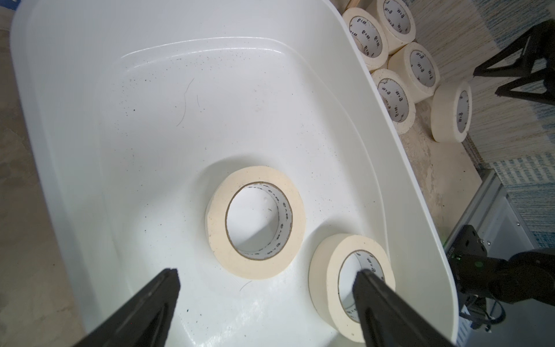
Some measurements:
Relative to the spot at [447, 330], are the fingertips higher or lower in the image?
Higher
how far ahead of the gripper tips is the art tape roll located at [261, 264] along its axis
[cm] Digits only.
7.5
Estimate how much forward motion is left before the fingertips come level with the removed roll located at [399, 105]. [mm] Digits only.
332
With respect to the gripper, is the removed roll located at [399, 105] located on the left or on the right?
right
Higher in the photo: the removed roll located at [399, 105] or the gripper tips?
The removed roll located at [399, 105]
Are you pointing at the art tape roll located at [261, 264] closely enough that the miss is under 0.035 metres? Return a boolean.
False
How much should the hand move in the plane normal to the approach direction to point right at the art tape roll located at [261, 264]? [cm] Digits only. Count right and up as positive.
(-1.0, -8.5)
